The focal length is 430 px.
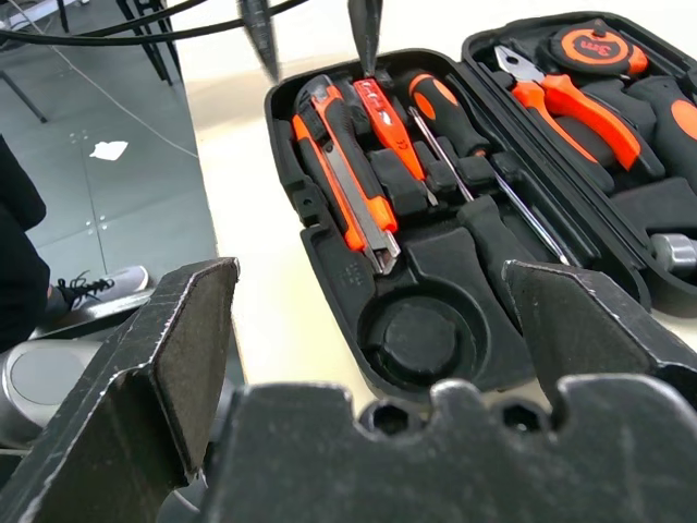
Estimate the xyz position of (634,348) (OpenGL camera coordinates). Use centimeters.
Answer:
(4.1, -1.2, -6.1)

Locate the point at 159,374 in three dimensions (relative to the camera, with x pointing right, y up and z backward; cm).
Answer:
(-2.6, -1.6, -5.9)

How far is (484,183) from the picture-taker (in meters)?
0.247

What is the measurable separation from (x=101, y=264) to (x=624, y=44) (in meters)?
1.211

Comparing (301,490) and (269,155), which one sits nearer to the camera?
(301,490)

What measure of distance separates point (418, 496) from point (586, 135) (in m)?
0.281

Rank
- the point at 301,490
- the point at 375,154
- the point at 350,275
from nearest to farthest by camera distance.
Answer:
the point at 301,490 < the point at 350,275 < the point at 375,154

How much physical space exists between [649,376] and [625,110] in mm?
266

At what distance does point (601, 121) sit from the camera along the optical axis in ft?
0.852

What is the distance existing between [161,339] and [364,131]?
24.1cm

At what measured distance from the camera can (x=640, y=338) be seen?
0.201ft

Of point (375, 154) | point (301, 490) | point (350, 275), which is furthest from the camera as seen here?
point (375, 154)

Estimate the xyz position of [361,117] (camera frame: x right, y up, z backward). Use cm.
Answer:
(1.1, 9.4, -28.5)

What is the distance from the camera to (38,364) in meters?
0.347

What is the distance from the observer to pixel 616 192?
0.244 meters

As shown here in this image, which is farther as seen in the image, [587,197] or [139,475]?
[587,197]

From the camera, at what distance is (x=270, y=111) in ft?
0.922

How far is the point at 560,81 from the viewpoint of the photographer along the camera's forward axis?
0.277 metres

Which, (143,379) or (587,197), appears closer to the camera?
(143,379)

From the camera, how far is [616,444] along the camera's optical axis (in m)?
0.046

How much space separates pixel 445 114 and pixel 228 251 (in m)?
0.162

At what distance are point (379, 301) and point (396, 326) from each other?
1.6 centimetres

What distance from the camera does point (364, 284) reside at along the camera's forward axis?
0.696ft
